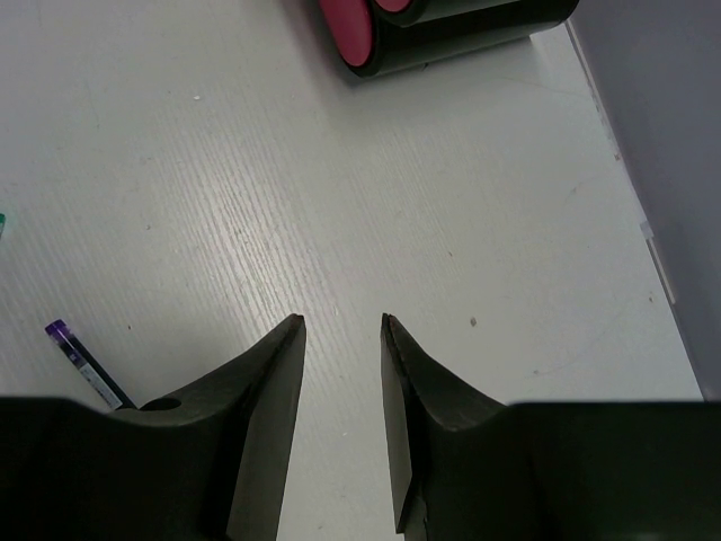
Q1. dist the spot at (463, 377) to the spot at (507, 378), in mm? Roughly is fine.
A1. 42 millimeters

Q2. Give me the range from the camera to the spot at (610, 42). Answer in mm. Roughly is fine.
A2. 409 millimeters

Q3. how far away is the spot at (567, 127) from the spot at (610, 42)
Answer in mm. Roughly is fine.
A3. 96 millimeters

Q4. What is the distance between the spot at (386, 478) and the spot at (291, 358), measured point to point, in mm? Roughly is fine.
A4. 220 millimeters

Q5. in the picture how much farther away the spot at (463, 377) is than the spot at (291, 358)
Answer in mm. Roughly is fine.
A5. 212 millimeters

Q6. Please identify which of the spot at (507, 378) and the spot at (220, 41) is nearest the camera.
A6. The spot at (220, 41)

